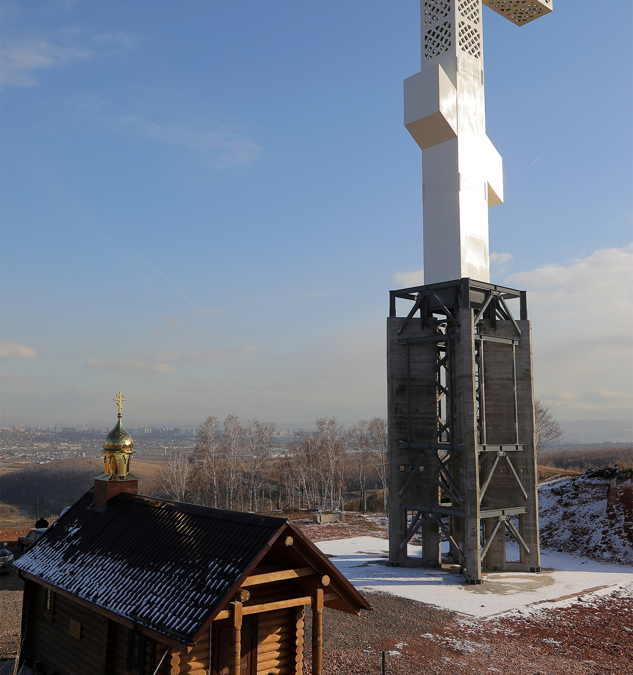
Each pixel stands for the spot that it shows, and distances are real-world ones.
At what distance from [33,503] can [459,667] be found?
232 feet

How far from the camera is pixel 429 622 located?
13289 millimetres

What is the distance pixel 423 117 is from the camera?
64.0 feet

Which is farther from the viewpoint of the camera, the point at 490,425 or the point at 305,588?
the point at 490,425

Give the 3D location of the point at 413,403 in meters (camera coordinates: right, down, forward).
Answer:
(3.47, 2.36, 19.69)

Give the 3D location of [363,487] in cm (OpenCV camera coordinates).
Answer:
(335, 1066, 3888)

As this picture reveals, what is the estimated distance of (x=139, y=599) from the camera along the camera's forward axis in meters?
7.55

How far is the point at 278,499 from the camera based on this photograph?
131 feet

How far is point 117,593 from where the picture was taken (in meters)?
7.98

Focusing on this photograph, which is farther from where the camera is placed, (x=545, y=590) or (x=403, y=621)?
(x=545, y=590)

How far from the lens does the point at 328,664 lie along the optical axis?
10.8 m

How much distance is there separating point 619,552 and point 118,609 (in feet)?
66.3

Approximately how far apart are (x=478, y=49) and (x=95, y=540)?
812 inches

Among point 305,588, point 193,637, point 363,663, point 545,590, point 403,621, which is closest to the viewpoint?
point 193,637

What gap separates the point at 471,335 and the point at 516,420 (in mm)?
3809

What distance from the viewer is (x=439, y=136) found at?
1981 cm

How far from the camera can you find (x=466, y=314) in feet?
58.8

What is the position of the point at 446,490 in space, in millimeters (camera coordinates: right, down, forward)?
(4409, 5206, 18625)

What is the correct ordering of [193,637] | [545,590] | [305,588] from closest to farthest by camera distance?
[193,637] → [305,588] → [545,590]

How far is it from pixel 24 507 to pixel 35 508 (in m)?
3.29

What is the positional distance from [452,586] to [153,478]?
205ft

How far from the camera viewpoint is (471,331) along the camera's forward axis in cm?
1792

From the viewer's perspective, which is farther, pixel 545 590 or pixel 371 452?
pixel 371 452
